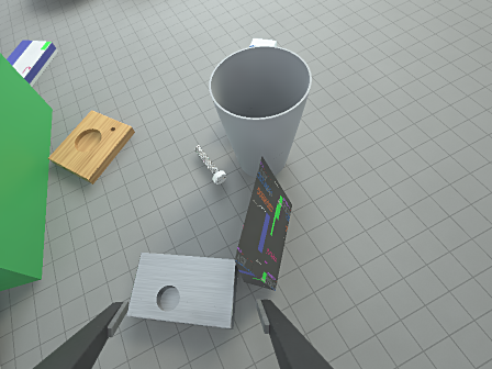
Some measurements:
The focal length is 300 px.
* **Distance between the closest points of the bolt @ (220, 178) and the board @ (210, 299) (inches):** 2.4 inches
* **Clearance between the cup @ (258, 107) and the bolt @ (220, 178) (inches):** 0.5 inches
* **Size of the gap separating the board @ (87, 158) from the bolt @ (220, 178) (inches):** 2.7 inches
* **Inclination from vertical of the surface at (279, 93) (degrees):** 7 deg
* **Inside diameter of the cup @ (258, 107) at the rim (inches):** 2.3 inches
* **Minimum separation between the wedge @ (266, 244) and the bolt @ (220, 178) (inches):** 1.4 inches
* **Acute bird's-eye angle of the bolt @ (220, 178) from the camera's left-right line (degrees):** 55 deg
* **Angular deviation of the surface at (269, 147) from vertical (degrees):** 7 deg
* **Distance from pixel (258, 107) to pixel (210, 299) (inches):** 5.6 inches
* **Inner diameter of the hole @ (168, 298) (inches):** 0.6 inches
